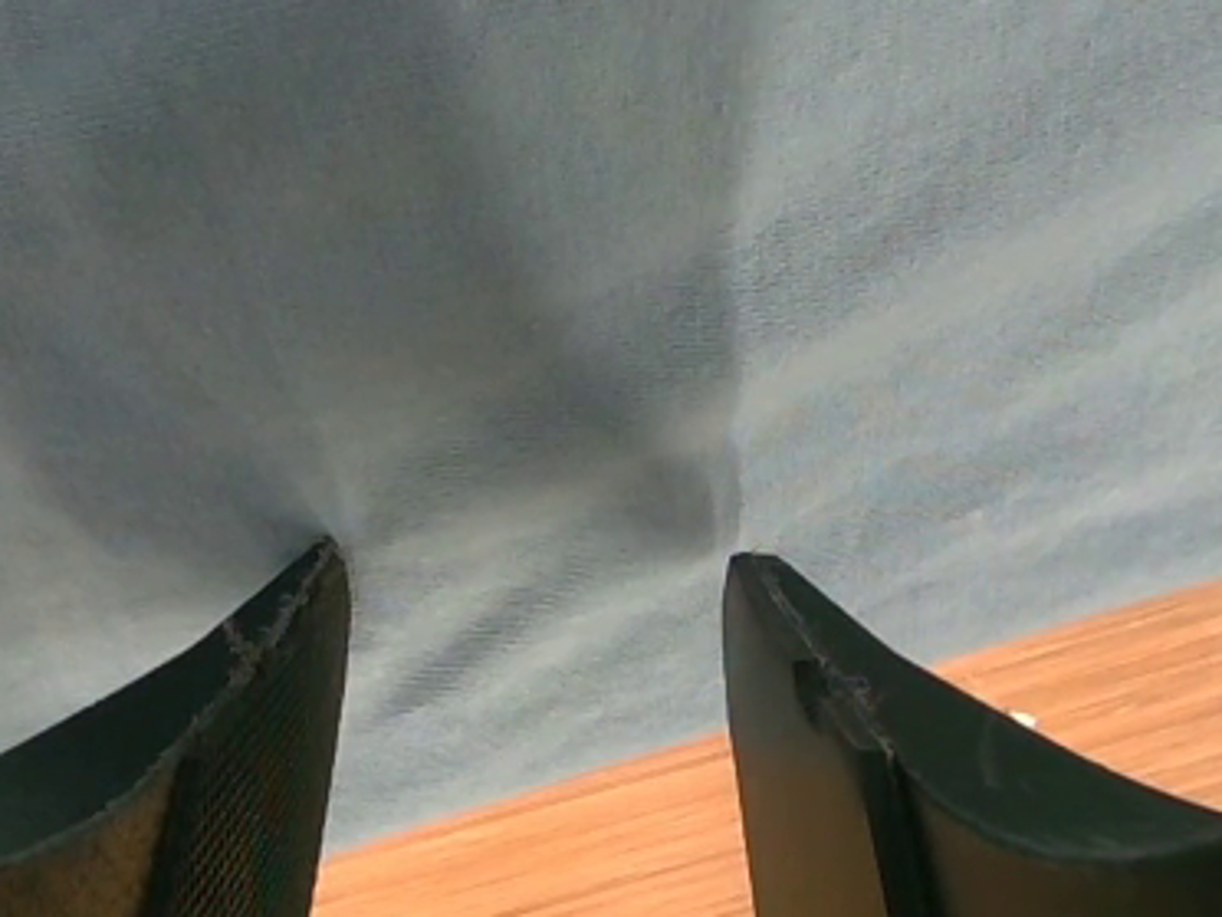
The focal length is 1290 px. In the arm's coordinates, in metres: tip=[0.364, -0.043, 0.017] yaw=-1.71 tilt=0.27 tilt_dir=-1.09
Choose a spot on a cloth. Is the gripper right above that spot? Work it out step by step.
Cloth: pixel (957, 110)
Spot straight below the gripper: (532, 535)
Gap right in the image ≈ 0.042 m
Gap up in the image ≈ 0.052 m
Image right, in the arm's axes = (cos(yaw), sin(yaw)) = (cos(-1.71), sin(-1.71)) = (-0.139, -0.990)
Image up, in the arm's axes = (-sin(yaw), cos(yaw)) = (0.990, -0.139)
Move = gap right * image right + gap up * image up = 0.042 * (-0.139, -0.990) + 0.052 * (0.990, -0.139) = (0.046, -0.049) m
Goal = tip + move = (0.364, -0.043) + (0.046, -0.049) = (0.410, -0.092) m
Distance to move = sqrt(0.046^2 + (-0.049)^2) = 0.067 m
Lined up (within 0.02 m)? 0.067 >= 0.02, so no
